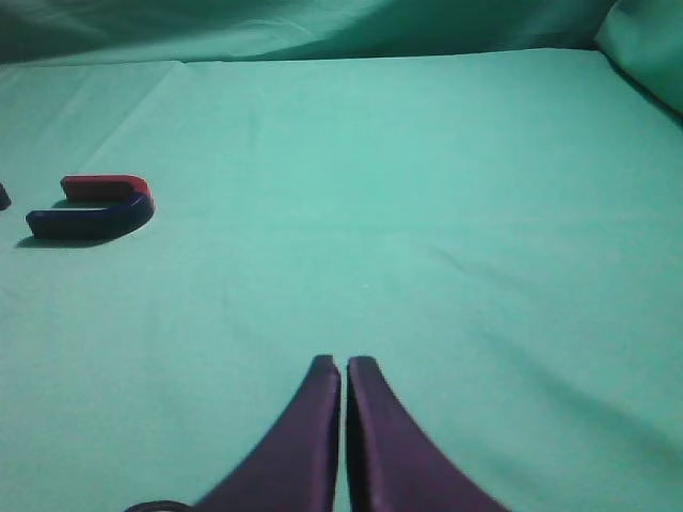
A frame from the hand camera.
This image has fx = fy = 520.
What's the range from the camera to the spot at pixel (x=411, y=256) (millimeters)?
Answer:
351mm from the camera.
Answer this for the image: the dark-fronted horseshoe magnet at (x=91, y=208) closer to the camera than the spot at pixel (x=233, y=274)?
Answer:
No.
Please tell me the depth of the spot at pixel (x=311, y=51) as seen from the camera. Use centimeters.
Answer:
About 68.4cm from the camera.
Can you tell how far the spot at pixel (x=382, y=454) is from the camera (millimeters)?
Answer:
Somewhere near 76mm.
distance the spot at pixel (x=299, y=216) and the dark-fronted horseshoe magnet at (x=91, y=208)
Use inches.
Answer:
Around 6.5in, point to point.
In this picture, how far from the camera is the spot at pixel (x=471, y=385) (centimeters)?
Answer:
27.4cm.
